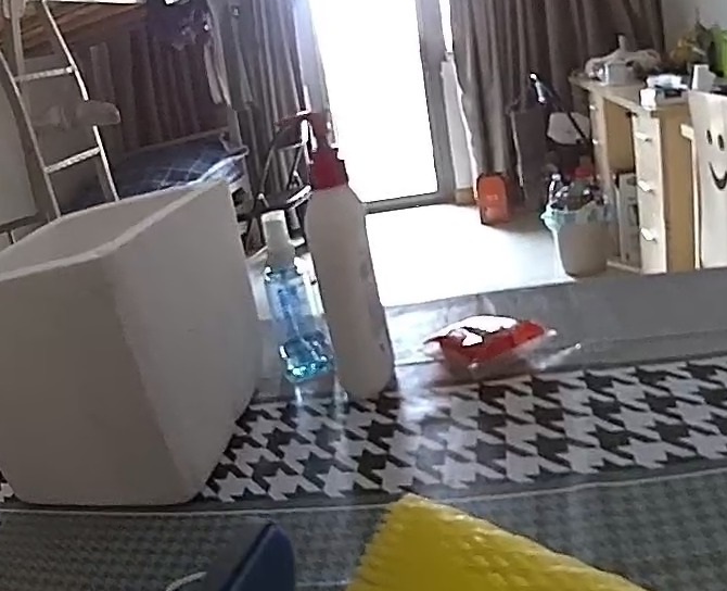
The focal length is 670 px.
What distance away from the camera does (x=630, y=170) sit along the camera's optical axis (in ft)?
8.18

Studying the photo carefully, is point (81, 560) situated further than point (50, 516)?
No

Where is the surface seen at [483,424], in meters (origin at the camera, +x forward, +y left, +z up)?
(0.406, -0.074, -0.080)

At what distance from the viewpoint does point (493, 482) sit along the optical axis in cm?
34.7

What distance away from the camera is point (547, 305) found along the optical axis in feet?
1.79

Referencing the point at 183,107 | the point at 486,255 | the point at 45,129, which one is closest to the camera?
the point at 45,129

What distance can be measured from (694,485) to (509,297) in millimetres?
304

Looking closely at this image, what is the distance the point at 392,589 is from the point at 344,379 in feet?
0.79

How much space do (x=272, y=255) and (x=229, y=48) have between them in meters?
3.50

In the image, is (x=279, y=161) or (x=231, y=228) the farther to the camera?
(x=279, y=161)

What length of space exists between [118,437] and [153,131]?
13.179ft

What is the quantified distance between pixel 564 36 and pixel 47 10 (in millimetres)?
2728

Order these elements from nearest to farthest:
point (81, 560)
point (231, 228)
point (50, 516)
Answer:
point (81, 560), point (50, 516), point (231, 228)

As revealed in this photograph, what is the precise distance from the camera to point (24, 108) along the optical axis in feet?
5.83

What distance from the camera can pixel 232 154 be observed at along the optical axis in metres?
3.73

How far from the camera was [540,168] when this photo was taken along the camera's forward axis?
3288 mm

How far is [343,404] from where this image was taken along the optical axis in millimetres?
469

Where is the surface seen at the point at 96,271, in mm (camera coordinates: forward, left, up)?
(339, 146, 15)

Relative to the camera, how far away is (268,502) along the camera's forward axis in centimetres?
37.9

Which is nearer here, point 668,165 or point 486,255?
point 668,165

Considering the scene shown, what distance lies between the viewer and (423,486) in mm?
359

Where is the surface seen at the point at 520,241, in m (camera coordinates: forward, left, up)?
(3.098, -0.739, 0.258)

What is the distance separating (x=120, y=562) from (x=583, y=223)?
244.2 centimetres
